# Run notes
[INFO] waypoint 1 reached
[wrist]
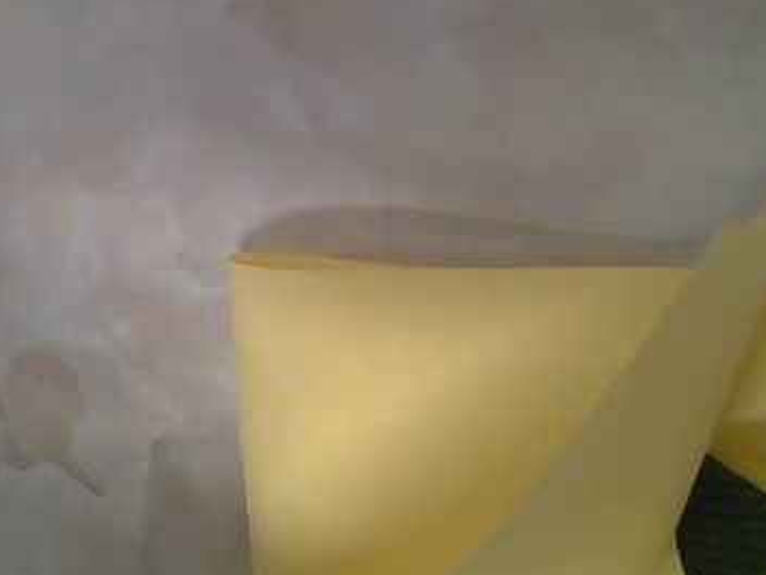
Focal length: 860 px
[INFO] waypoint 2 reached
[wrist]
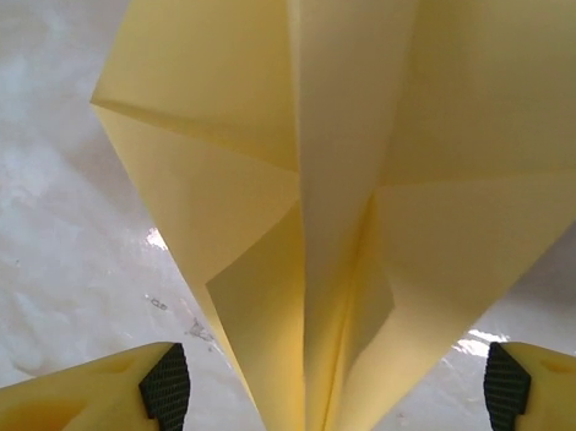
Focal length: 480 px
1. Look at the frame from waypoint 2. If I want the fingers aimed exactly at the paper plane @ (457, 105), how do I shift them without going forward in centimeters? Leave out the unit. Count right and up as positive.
2.6, 4.2
